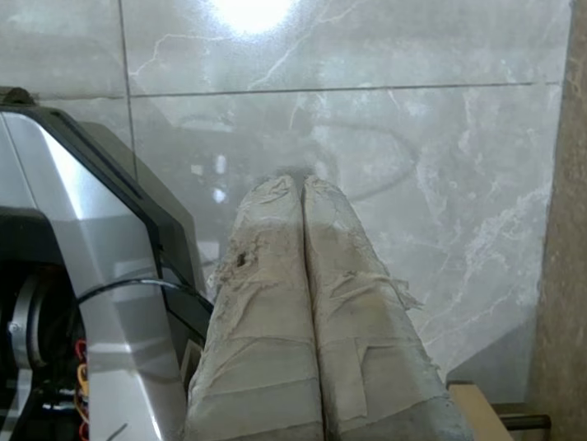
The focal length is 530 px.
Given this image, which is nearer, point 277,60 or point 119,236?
point 119,236

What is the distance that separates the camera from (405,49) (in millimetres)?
660

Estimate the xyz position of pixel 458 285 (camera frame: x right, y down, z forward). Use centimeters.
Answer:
(22.1, 8.8, 74.7)

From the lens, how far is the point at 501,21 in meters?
0.657

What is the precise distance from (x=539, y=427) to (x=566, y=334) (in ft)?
0.475

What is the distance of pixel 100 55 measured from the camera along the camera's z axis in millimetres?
644

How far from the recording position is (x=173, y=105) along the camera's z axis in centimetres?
66.6

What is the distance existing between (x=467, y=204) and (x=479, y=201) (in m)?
0.016

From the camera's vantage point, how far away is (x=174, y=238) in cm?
57.0

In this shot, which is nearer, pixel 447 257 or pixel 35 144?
pixel 35 144

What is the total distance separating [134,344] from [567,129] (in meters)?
0.565

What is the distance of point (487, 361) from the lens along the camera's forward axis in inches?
30.63

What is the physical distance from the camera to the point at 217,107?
669mm

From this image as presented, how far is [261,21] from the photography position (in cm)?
64.2

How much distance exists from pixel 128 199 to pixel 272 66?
270mm

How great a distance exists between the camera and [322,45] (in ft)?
2.145

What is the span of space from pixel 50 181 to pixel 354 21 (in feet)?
1.304

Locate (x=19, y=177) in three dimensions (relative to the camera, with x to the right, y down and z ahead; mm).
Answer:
(-244, -38, 458)

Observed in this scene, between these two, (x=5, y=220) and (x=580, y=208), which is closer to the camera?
(x=5, y=220)

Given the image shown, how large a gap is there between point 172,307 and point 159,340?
0.115 feet

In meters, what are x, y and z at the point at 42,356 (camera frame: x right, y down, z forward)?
(-0.277, 0.149, 0.567)
